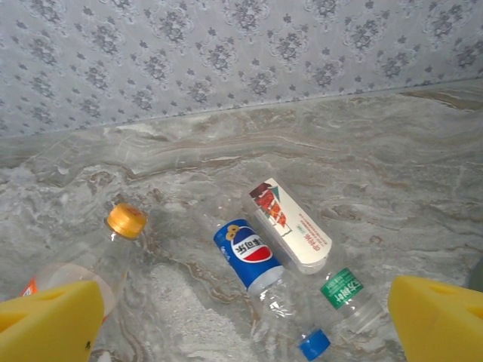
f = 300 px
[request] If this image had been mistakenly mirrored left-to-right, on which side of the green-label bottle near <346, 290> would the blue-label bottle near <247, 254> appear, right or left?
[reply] right
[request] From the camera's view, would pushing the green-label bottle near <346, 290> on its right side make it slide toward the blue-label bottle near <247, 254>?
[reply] yes
